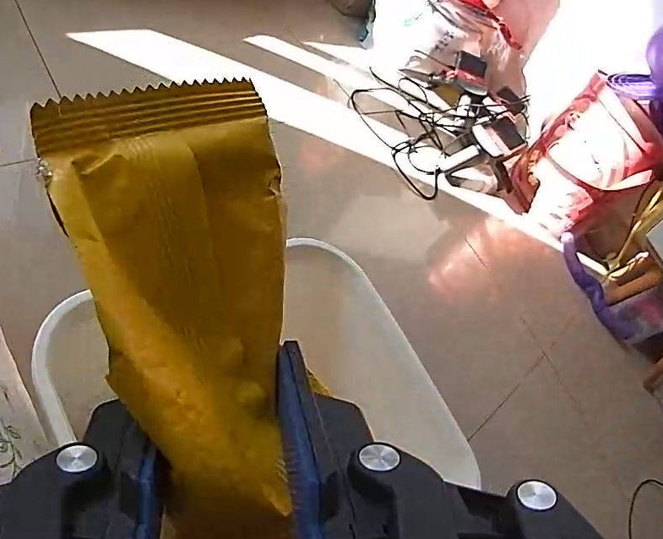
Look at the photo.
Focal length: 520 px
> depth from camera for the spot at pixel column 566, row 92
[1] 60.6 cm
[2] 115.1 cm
2
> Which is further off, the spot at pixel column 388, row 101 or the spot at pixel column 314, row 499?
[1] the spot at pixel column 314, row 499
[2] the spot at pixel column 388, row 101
2
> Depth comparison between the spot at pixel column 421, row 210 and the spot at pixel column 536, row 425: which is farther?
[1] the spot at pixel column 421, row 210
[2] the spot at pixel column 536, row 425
1
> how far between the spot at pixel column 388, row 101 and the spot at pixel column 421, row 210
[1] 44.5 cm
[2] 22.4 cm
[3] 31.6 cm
3
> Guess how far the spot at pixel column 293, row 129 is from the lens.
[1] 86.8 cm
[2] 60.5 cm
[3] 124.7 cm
1
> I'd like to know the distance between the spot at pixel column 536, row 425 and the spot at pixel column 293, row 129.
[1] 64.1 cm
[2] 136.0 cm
1
